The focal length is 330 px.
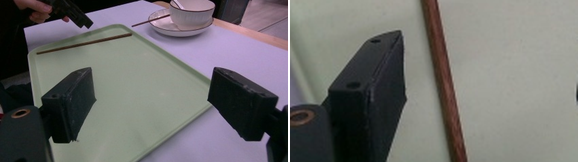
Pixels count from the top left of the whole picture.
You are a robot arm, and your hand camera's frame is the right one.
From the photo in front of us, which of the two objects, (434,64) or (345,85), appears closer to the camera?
(345,85)

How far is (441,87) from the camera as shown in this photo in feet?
0.479

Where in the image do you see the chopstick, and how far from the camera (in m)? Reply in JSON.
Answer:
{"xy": [437, 52], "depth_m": 0.147}

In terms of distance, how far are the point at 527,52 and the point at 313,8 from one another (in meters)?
0.104

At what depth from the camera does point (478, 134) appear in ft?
0.489

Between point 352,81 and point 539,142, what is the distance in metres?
0.113

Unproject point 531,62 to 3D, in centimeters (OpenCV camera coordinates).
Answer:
(5.1, -1.0, 16.8)

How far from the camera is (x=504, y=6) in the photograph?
169mm

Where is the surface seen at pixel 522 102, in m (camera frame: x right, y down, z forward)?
(0.044, 0.010, 0.161)

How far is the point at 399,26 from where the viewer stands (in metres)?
0.146

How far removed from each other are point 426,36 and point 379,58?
0.217 feet

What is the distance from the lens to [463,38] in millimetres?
157

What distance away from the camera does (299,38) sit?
13.0 cm

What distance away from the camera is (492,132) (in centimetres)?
15.2

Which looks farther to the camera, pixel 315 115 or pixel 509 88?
pixel 509 88

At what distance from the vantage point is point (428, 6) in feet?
0.494

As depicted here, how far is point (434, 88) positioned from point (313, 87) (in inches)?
1.93

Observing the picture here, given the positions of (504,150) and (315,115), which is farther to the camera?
(504,150)
